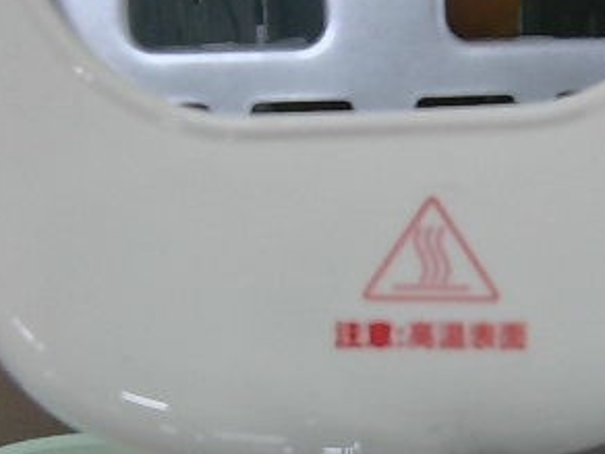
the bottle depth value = not in this picture
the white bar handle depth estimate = no white bar handle in this image
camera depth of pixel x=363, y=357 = 126mm
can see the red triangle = yes
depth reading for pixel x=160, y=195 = 129mm
